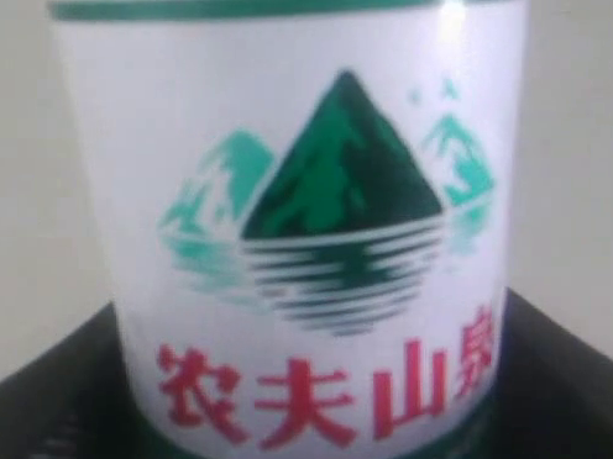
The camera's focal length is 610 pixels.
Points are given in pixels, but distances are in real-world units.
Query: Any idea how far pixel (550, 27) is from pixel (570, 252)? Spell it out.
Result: ten centimetres
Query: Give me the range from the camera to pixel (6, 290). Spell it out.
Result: twenty-six centimetres
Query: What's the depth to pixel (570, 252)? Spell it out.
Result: twenty-seven centimetres
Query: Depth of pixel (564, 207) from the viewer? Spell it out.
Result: twenty-seven centimetres
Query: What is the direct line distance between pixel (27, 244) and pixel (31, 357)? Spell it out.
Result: five centimetres
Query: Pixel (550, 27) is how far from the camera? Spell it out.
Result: twenty-six centimetres
